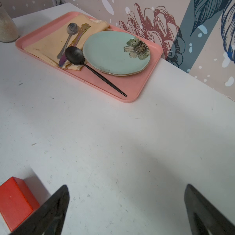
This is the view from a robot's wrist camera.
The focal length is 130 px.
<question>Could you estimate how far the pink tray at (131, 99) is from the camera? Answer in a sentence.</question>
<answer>Seen from the camera, the pink tray at (131, 99) lies at a depth of 32.1 cm.</answer>
